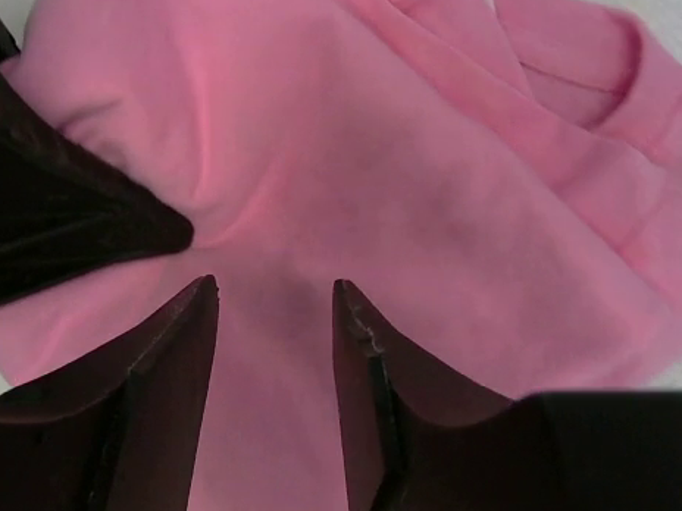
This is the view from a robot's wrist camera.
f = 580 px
1. How far does the spot at pixel (277, 326) lie from the point of view of this shot in cm? No need to be exact. Return JSON.
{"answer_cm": 21}
2. How far does the spot at pixel (127, 150) lie from the point of view of this shot in cm? No need to be exact. Return JSON.
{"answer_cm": 18}
3. How far does the spot at pixel (490, 182) lie from the point of view of this shot in cm? No need to be exact. Return JSON.
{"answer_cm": 18}
4. How far does the spot at pixel (27, 200) lie from the point of view of this shot in cm? No need to be exact. Return JSON.
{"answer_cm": 16}
5. How far does the spot at pixel (271, 15) lie from the point of view of this shot in cm? No need to be exact. Return JSON.
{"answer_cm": 18}
